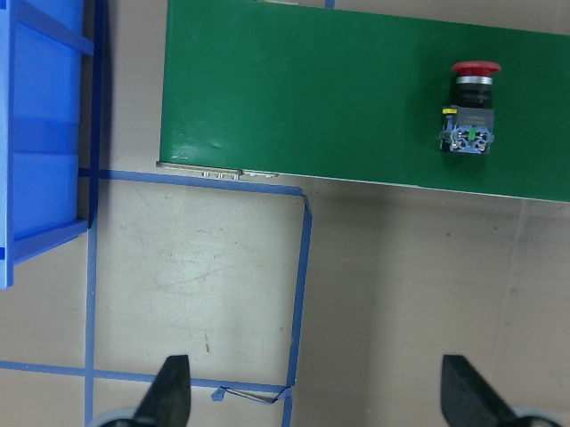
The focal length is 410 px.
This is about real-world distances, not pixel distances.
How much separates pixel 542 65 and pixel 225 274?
1.247ft

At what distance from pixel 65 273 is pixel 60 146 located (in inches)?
6.00

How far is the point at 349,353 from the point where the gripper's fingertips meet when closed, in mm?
351

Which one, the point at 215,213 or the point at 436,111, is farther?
the point at 215,213

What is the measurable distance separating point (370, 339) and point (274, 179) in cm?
22.0

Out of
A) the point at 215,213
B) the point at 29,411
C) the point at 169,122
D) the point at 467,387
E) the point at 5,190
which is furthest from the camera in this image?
the point at 29,411

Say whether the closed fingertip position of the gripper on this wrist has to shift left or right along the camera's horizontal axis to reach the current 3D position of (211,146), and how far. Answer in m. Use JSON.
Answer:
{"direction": "left", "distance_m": 0.083}

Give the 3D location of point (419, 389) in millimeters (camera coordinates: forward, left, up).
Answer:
(497, -160, -210)

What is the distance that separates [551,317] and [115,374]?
521 millimetres

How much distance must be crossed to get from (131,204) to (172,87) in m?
0.152

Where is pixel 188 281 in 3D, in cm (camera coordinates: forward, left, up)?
(47.6, 11.4, -7.6)

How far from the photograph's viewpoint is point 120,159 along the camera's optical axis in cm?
45.4

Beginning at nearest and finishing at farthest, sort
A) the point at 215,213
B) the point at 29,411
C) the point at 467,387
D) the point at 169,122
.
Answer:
the point at 467,387 < the point at 169,122 < the point at 215,213 < the point at 29,411

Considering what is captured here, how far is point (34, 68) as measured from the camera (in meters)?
0.351

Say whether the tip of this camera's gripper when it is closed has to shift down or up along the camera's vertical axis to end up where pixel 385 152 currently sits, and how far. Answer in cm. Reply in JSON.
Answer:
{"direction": "up", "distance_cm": 11.6}

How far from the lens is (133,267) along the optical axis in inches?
18.62

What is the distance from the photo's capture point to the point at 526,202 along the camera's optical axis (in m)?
0.464

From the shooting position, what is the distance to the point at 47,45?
14.44 inches

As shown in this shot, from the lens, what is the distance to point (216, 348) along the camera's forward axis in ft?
1.600

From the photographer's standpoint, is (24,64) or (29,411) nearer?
(24,64)

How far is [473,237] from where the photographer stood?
1.540ft

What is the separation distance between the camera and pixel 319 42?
37.1 centimetres

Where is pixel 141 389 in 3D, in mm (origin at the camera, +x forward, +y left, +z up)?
(495, 175, -209)

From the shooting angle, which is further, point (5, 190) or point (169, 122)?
point (169, 122)

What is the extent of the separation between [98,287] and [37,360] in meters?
0.120

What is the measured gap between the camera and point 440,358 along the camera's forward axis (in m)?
0.491

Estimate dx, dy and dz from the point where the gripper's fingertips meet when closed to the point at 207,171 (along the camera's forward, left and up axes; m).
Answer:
(0.224, 0.086, 0.098)
